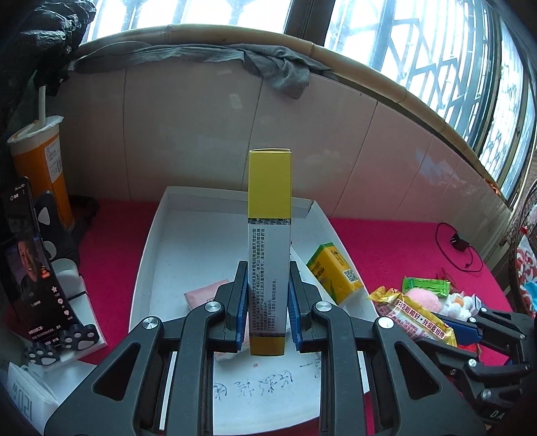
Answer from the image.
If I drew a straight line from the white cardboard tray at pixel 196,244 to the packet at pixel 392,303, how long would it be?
Approximately 241 millimeters.

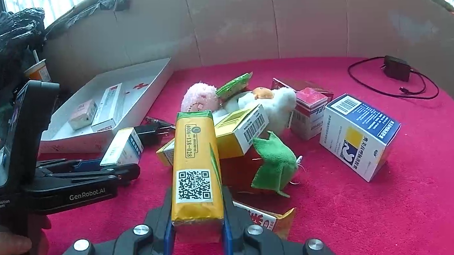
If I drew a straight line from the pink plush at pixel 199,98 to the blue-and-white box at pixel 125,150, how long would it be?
Approximately 106 millimeters.

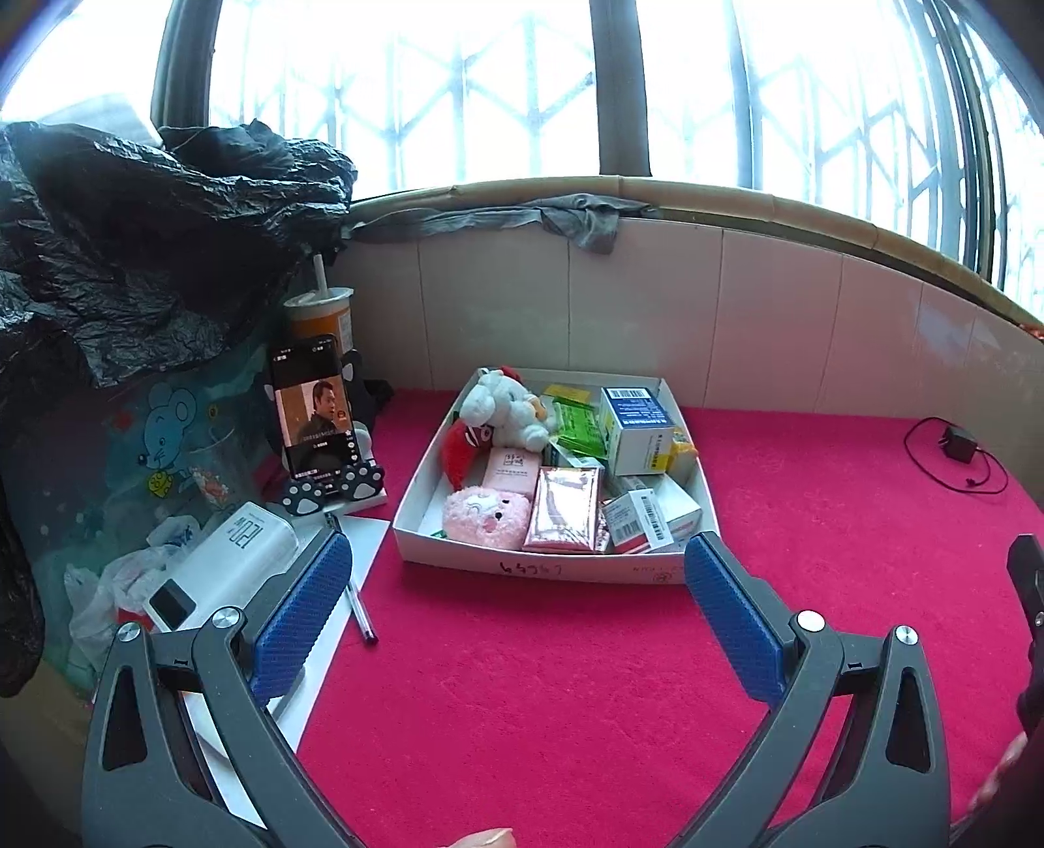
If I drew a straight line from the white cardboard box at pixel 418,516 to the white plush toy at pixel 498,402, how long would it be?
Approximately 131 millimeters.

